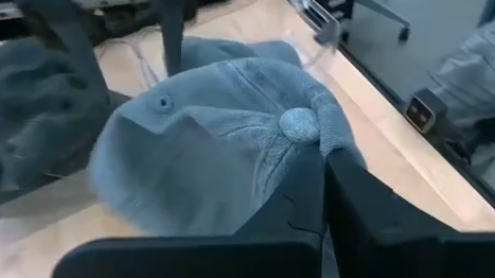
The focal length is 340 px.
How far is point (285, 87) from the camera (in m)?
0.132
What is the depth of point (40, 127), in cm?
32.9
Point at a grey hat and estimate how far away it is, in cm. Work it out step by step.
Location: (201, 141)
Endpoints: (111, 208), (319, 83)
Size in the image = √((319 - 111)² + (208 - 83)²) = 243 px
Actual size ≈ 9.7 cm
Depth = focal length × actual size / size in the image = 340 × 9.7 / 243 = 13.6 cm
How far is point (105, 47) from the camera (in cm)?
61.2
